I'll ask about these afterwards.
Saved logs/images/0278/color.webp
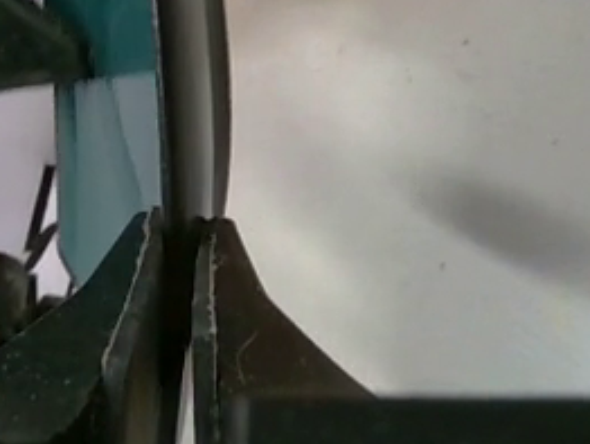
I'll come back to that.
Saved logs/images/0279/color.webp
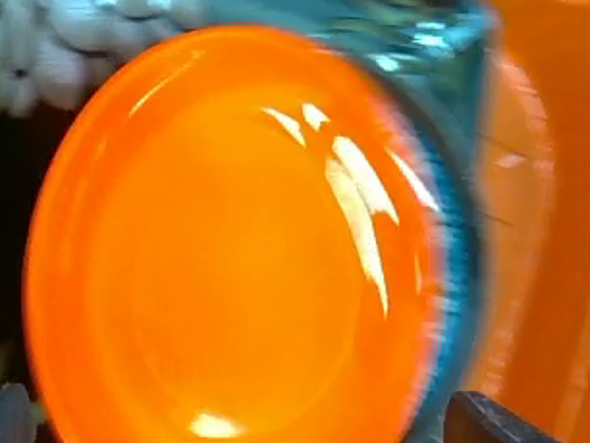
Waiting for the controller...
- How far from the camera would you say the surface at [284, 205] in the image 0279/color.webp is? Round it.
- 0.23 metres
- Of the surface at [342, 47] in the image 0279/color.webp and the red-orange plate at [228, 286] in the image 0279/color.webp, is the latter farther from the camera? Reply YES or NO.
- NO
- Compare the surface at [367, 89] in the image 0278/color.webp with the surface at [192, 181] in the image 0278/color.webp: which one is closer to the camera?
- the surface at [192, 181] in the image 0278/color.webp
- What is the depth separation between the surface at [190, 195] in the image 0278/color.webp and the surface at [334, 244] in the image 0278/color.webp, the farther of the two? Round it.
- 0.31 metres
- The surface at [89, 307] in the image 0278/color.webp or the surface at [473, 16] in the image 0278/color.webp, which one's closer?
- the surface at [89, 307] in the image 0278/color.webp
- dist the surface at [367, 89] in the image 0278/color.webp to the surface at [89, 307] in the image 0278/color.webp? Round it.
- 0.35 metres
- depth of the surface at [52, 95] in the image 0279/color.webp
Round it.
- 0.21 metres
